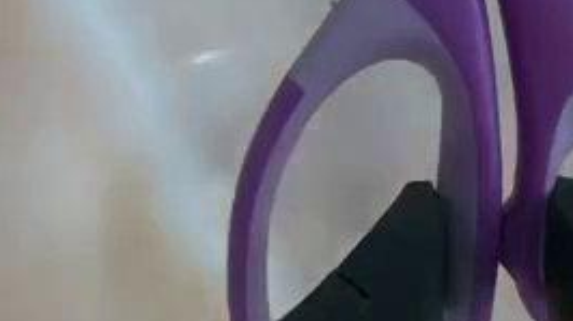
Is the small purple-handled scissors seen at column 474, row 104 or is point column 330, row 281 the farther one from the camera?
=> The small purple-handled scissors seen at column 474, row 104.
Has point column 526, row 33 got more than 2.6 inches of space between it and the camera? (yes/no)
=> Yes.
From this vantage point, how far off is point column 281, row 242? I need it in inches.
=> 9.2 inches.
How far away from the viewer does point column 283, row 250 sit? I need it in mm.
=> 233 millimeters.
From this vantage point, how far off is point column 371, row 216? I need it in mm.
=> 234 millimeters.
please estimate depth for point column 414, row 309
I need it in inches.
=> 2.6 inches.
